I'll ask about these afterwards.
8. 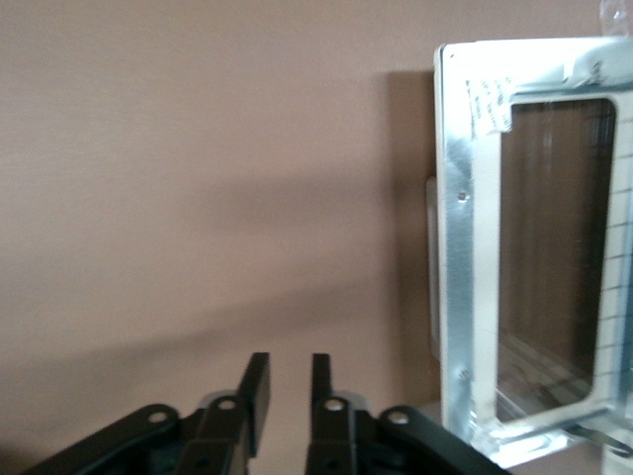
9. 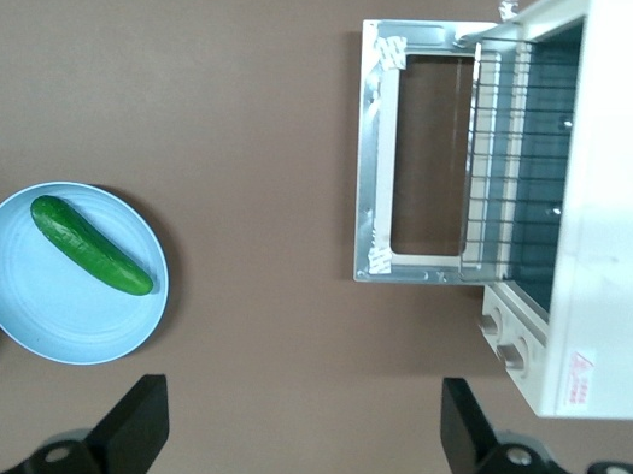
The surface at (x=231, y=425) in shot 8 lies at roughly 9.9 cm from the camera.
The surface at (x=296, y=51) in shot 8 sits 22.3 cm from the camera.
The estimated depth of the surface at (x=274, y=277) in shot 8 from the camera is 24.5 cm.
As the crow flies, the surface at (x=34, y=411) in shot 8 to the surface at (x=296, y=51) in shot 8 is 26.0 cm.
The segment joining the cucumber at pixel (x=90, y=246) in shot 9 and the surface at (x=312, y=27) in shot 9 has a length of 35.8 cm.
